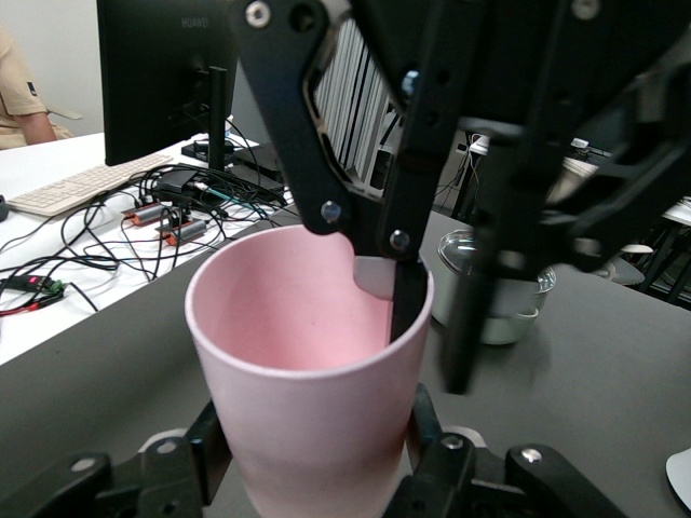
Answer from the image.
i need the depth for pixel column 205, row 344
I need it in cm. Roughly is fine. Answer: The camera is 10 cm from pixel column 205, row 344.
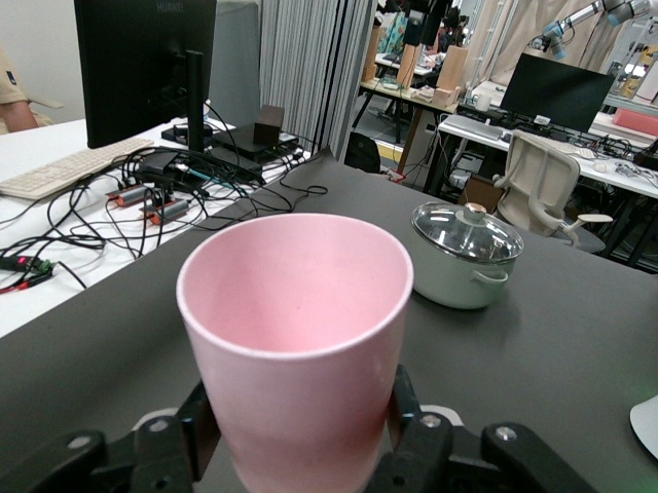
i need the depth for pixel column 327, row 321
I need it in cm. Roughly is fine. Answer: The camera is 16 cm from pixel column 327, row 321.
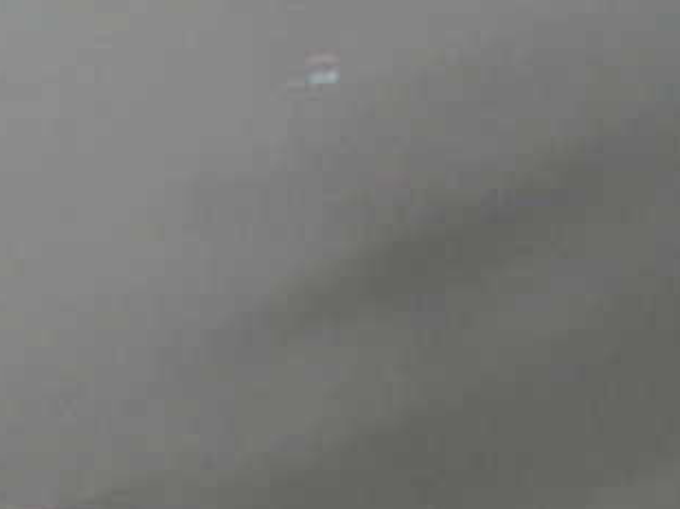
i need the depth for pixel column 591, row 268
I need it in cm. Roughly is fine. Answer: The camera is 58 cm from pixel column 591, row 268.
